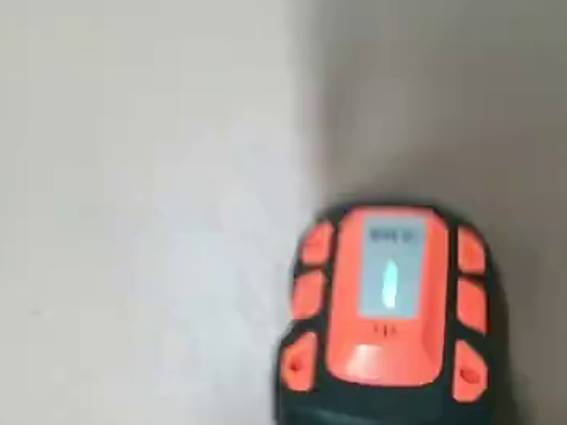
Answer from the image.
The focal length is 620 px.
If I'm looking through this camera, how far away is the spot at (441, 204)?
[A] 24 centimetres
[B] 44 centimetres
A
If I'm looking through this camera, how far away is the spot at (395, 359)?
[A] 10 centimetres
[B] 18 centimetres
B
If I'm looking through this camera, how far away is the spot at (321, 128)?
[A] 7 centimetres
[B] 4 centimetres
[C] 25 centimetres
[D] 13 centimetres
C
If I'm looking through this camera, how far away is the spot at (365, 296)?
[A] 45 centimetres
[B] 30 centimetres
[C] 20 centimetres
C
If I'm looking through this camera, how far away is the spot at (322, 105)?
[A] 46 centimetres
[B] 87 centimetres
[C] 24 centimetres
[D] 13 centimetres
C
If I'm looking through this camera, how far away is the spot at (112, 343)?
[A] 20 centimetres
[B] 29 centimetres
B
